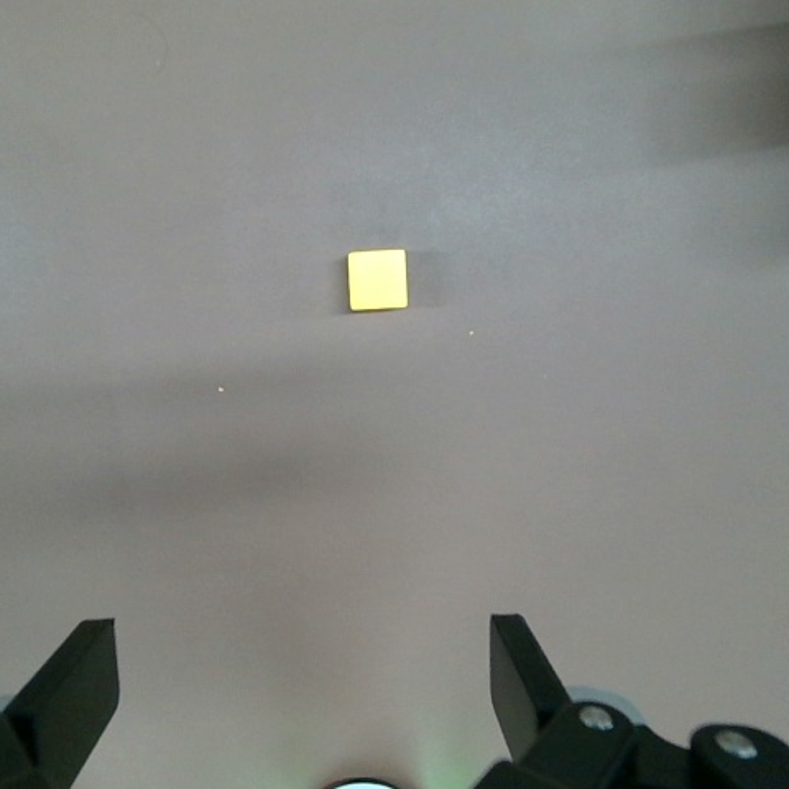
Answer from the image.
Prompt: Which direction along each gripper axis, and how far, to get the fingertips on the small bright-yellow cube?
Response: Right 4.2 cm / up 12.3 cm / forward 41.2 cm

